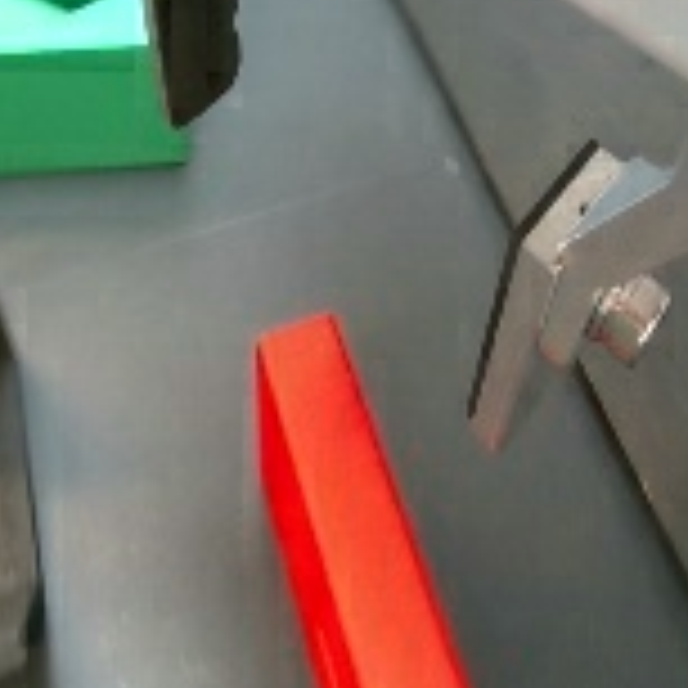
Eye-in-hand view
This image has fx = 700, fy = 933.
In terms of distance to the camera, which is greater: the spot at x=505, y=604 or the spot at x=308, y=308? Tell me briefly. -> The spot at x=308, y=308 is farther.
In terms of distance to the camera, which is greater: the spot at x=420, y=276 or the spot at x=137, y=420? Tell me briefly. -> The spot at x=420, y=276 is farther.
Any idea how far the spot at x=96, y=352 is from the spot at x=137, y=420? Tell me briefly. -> roughly 3cm
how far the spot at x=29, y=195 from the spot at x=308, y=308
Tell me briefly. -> 13cm or so.
